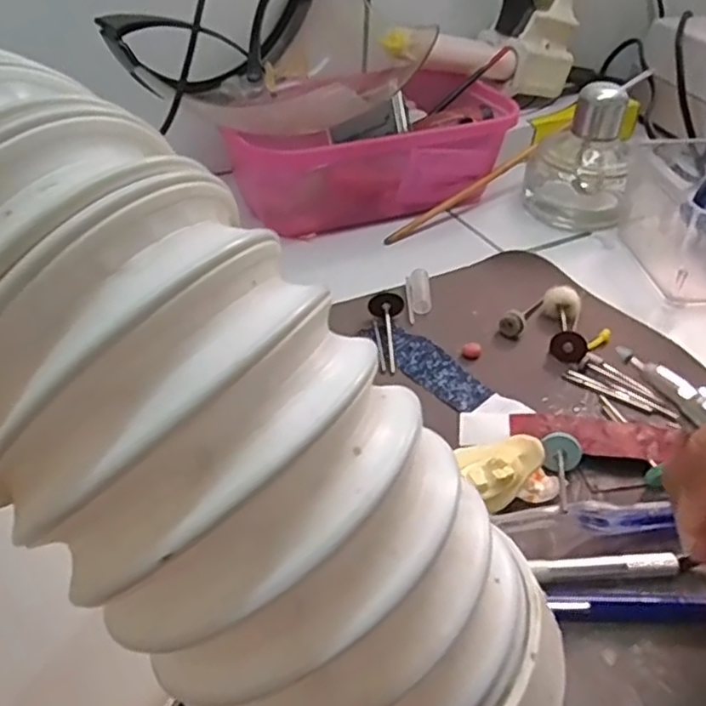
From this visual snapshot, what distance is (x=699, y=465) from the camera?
16.4 cm

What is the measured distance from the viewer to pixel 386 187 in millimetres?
413

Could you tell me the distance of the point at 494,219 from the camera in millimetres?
450

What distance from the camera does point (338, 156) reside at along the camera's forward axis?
1.277 ft

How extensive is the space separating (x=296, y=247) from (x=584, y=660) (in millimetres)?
285

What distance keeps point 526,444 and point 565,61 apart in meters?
0.379

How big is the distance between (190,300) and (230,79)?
0.394 m

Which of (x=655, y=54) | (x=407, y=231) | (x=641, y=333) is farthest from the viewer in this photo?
(x=655, y=54)

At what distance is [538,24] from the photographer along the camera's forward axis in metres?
0.489

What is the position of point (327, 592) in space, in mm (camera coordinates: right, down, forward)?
(-3, 31, 84)

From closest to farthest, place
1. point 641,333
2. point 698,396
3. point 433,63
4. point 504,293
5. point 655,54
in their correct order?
point 698,396, point 641,333, point 504,293, point 433,63, point 655,54

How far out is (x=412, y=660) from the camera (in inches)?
3.48

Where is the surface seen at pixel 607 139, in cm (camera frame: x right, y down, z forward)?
(16.2, -13.6, 41.5)

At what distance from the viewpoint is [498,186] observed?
468mm

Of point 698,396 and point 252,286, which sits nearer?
point 252,286

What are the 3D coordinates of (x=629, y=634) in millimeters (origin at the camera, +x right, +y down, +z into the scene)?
(93, 95, 219)

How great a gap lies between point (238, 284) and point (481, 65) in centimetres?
45.0

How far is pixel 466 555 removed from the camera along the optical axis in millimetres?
98

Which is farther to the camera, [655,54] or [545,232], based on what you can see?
[655,54]

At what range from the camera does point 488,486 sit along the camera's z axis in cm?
24.4

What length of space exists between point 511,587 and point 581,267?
13.42 inches

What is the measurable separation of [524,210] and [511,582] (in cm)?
38.2

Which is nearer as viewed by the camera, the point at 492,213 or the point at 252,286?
the point at 252,286
